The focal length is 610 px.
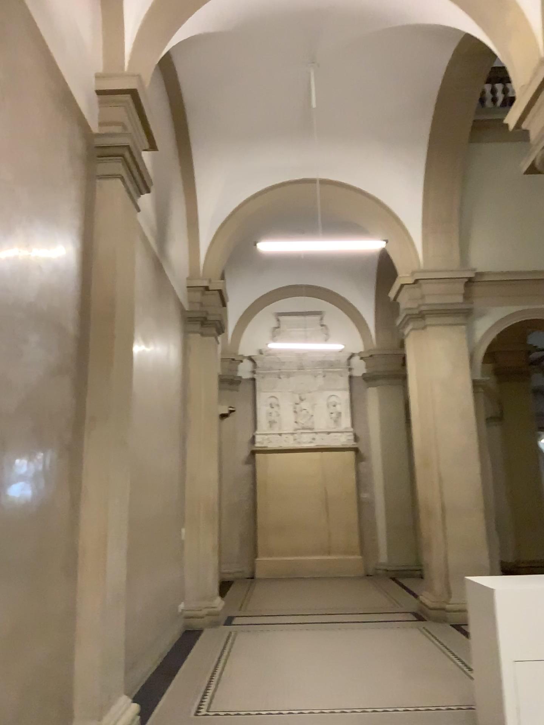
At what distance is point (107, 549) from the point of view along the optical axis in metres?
3.96

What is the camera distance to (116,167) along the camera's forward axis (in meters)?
4.54

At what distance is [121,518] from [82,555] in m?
0.37

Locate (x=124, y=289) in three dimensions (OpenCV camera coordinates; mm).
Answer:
(-1071, -517, 4371)

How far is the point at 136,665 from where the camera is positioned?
4.56 meters

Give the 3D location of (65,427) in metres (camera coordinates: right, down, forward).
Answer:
(-1.25, 0.40, 3.64)

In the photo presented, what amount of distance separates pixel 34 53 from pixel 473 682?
16.0 feet

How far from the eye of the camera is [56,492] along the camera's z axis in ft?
11.4

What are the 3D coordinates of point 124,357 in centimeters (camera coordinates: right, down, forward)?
(-105, -3, 429)

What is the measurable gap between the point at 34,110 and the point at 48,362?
1.38m

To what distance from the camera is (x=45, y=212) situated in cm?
341

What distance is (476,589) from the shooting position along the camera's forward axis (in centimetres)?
405

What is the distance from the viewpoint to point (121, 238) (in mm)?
4441

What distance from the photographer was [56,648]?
3426mm

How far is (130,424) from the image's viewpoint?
14.4 ft
